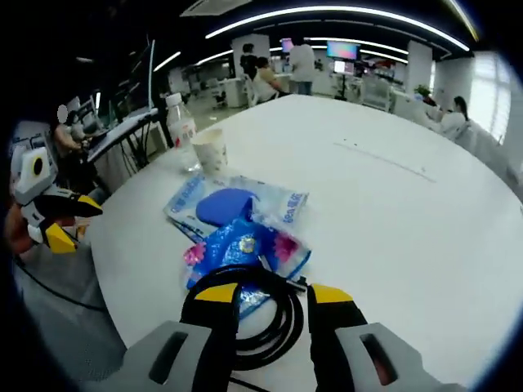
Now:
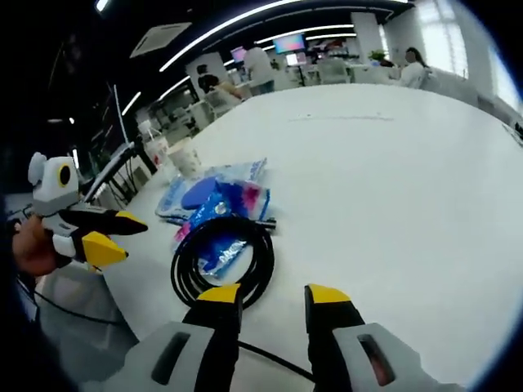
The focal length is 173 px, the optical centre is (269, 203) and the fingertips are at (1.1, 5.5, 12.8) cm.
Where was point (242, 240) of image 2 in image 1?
[265, 292]
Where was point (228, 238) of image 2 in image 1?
[250, 287]
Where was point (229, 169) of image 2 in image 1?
[261, 187]
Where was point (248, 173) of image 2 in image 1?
[284, 206]
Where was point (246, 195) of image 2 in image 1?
[280, 242]
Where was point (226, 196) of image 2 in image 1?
[258, 237]
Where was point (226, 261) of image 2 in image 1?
[245, 309]
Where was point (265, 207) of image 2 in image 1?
[300, 266]
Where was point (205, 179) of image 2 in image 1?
[230, 189]
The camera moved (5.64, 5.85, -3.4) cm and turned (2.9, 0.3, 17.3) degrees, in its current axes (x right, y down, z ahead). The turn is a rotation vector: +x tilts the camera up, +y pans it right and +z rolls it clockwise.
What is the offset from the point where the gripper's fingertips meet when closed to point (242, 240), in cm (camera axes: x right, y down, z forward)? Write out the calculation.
Match in image 1: (265, 292)
Lens distortion: too large to triangulate
Depth ≈ 19.7 cm
Right of the camera ≈ -3.2 cm
Down from the camera ≈ 4.3 cm
From the fingertips = (right, down, depth) − fingertips = (-3.2, 4.3, 19.7) − (1.1, 5.5, 12.8) = (-4.3, -1.2, 6.9) cm
Between the fingers? no
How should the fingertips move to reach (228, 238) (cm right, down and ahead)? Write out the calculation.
Match in image 1: (250, 287)
Lens distortion: too large to triangulate
Depth ≈ 19.8 cm
Right of the camera ≈ -4.9 cm
Down from the camera ≈ 4.2 cm
From the fingertips = (right, down, depth) − fingertips = (-4.9, 4.2, 19.8) − (1.1, 5.5, 12.8) = (-6.0, -1.3, 7.0) cm
Between the fingers? no
